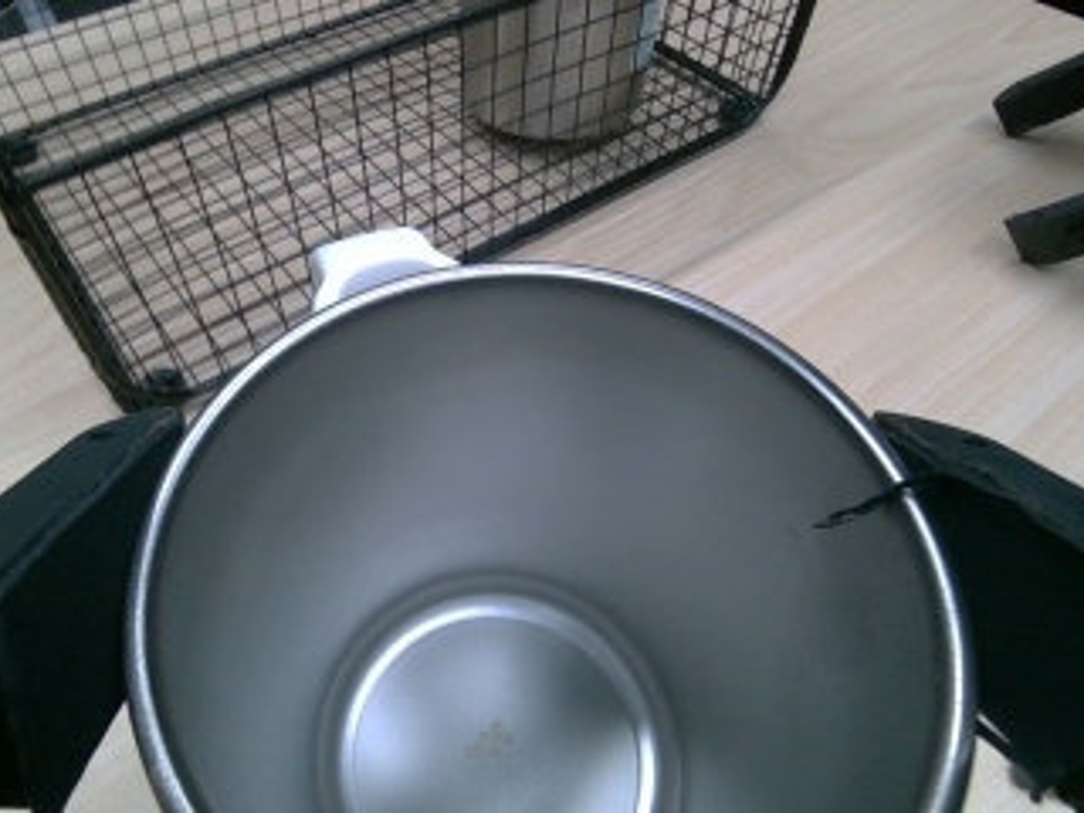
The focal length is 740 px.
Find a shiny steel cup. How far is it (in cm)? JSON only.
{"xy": [557, 55], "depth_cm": 30.5}
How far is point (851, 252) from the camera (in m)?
0.30
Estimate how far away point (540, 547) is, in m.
0.11
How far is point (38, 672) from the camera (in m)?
0.06
